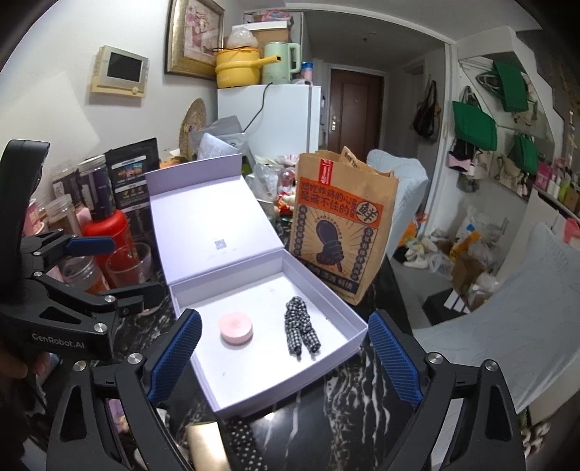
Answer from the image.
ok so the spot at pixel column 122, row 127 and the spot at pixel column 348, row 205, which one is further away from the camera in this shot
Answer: The spot at pixel column 122, row 127.
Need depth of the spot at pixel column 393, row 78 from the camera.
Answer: Approx. 241.2 centimeters.
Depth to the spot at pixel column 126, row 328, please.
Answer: Approx. 30.4 centimeters.
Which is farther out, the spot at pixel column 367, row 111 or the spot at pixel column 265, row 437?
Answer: The spot at pixel column 367, row 111.
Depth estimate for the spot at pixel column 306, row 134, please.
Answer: Approx. 96.8 centimeters.
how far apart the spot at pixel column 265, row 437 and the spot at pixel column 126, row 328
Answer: Approx. 29.3 centimeters.
